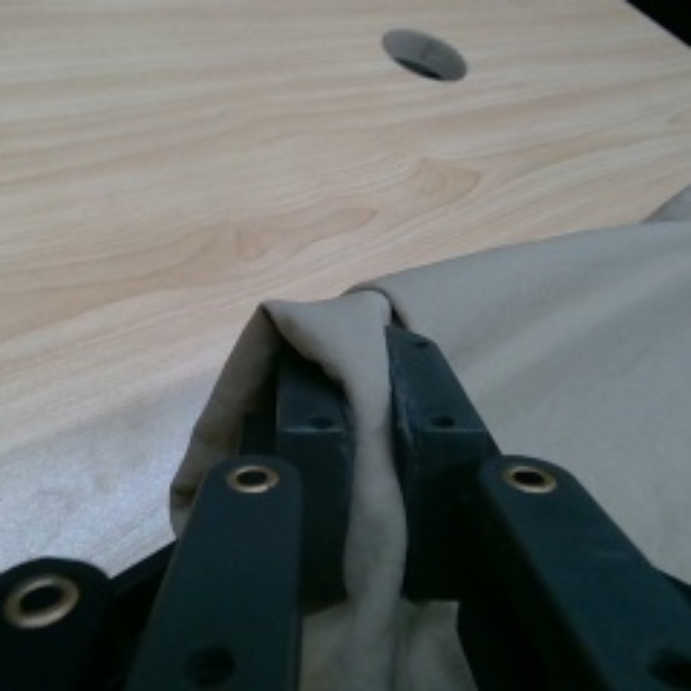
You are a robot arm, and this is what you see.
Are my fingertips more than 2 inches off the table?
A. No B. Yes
B

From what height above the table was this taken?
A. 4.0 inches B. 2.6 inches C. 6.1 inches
C

